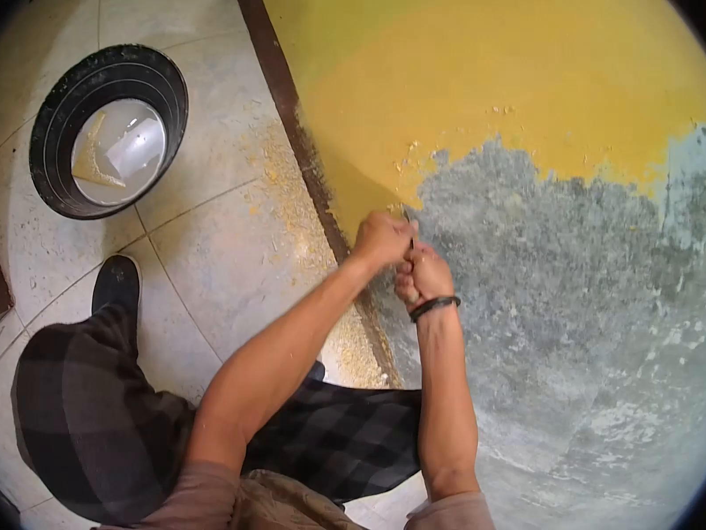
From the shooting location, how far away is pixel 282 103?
0.524 m

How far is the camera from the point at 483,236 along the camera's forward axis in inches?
13.83

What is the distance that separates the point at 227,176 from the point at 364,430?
54.0 cm

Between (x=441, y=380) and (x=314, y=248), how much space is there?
44.7cm

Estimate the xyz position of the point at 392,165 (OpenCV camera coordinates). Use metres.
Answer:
(0.063, -0.157, 0.408)

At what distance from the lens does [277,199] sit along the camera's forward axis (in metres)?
0.583

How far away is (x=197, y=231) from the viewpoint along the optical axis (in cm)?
48.3

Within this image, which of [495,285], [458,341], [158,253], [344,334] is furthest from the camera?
[344,334]

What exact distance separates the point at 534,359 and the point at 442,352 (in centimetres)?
20.9

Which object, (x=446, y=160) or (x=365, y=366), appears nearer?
(x=446, y=160)

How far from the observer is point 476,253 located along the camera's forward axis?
14.77 inches

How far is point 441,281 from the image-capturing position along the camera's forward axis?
322 mm

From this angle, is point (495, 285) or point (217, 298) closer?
point (495, 285)

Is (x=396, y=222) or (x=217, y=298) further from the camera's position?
(x=217, y=298)

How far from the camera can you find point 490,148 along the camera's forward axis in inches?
10.98

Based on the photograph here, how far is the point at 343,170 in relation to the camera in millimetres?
508

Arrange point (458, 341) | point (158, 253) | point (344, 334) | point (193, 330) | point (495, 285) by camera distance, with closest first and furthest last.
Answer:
point (458, 341) → point (495, 285) → point (158, 253) → point (193, 330) → point (344, 334)

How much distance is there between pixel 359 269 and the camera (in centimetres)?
32.9

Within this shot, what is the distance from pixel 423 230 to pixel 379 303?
0.889 feet

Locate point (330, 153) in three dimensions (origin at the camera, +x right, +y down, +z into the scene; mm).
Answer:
(-44, -222, 506)

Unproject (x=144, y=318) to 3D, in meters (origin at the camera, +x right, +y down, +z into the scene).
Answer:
(-0.417, 0.107, 0.420)

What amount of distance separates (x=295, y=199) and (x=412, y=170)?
0.318 metres

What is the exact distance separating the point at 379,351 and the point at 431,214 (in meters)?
0.511
